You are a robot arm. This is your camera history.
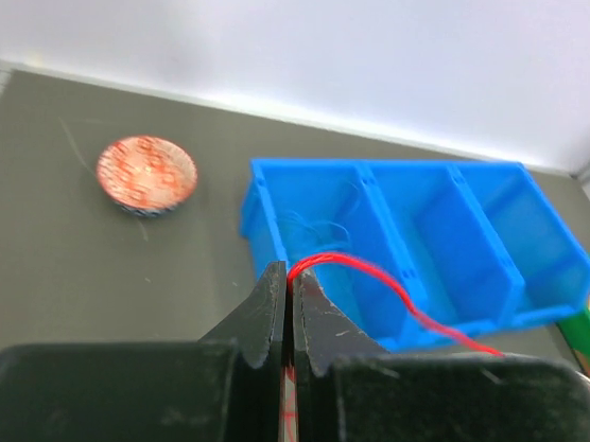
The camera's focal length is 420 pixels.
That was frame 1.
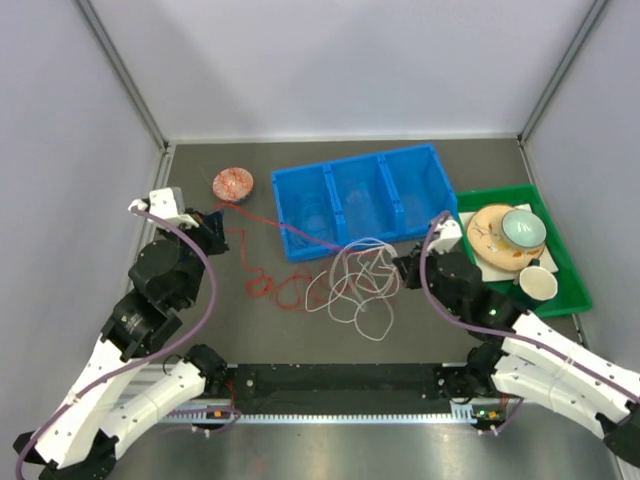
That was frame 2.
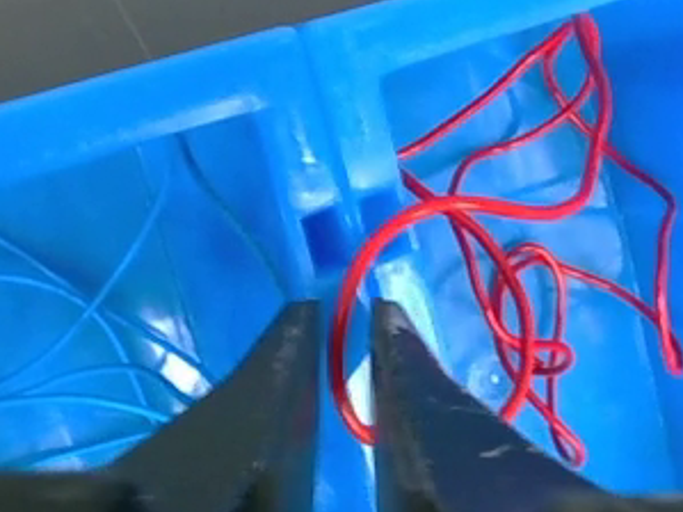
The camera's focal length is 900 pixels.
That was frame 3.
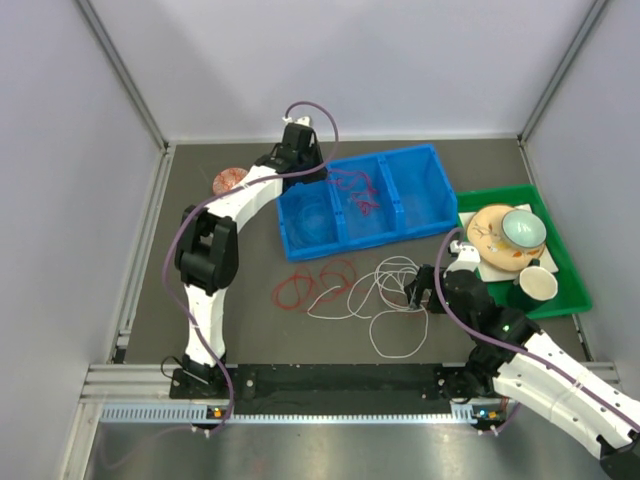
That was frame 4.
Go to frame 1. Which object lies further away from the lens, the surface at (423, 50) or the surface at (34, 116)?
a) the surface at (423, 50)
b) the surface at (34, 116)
a
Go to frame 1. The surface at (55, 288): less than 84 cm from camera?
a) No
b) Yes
b
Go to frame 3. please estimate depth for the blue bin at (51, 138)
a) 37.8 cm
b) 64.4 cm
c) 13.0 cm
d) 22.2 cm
c
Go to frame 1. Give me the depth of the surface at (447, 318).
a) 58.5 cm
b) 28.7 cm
a
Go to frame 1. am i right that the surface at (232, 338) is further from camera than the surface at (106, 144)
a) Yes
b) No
b
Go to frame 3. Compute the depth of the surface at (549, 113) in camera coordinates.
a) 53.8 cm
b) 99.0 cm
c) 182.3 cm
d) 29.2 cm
d
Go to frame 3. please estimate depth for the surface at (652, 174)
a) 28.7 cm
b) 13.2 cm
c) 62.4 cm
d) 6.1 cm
a
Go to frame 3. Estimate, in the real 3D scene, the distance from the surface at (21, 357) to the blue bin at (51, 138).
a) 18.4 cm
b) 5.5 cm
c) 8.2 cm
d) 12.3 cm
d
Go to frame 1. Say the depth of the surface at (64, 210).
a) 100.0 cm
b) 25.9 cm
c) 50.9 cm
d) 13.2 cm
c
